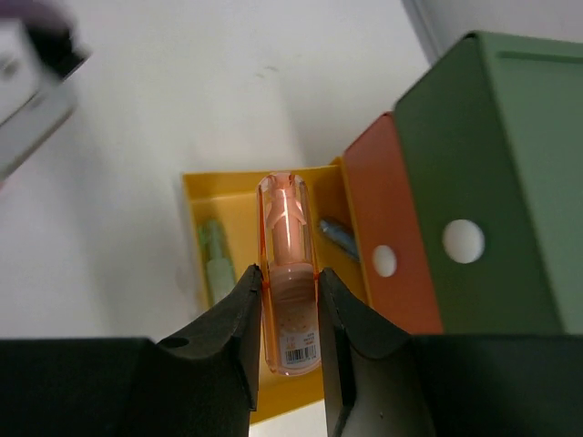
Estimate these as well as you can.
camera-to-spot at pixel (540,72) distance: 17.3 centimetres
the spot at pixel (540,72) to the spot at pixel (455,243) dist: 9.3 centimetres
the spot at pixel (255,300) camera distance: 10.7 centimetres
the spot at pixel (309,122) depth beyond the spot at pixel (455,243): 20.5 centimetres
